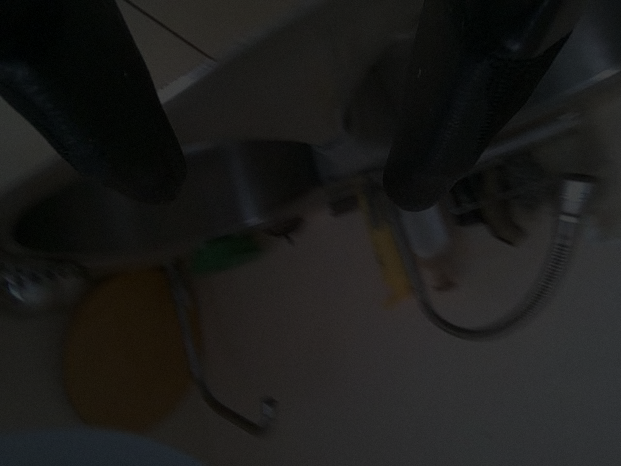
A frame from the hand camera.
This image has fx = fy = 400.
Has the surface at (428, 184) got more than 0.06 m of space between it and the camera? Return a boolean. True
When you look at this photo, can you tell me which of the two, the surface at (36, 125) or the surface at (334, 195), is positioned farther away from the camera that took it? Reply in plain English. The farther one is the surface at (334, 195).
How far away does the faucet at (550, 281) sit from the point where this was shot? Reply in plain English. Roughly 0.409 m from the viewpoint.
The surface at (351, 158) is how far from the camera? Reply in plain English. 0.469 m.
